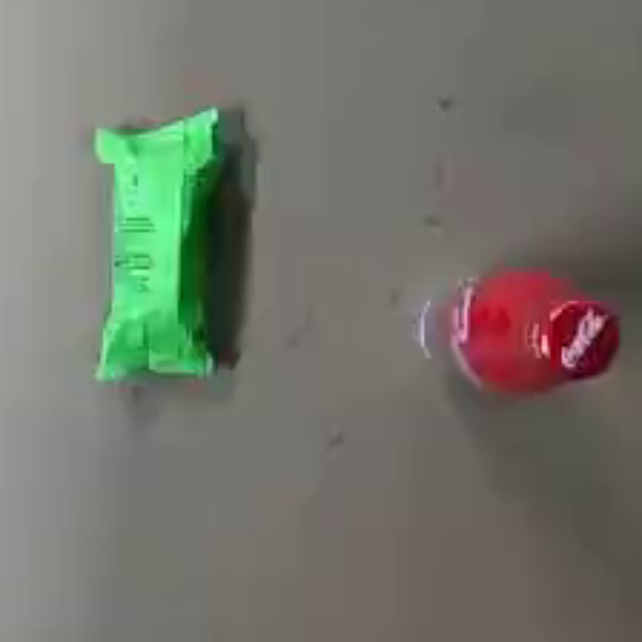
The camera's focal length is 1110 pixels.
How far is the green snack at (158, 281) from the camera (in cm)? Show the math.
True span ≈ 11.4 cm
Edge pixels: (157, 131), (160, 374)
Span in pixels = √((160 − 157)² + (374 − 131)²) = 243 px
Distance = focal length × true span ÷ span in pixels = 1110 × 11.4 ÷ 243 = 52.1 cm
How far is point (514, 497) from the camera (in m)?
0.561
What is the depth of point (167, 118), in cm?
53.8
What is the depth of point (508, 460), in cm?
55.9
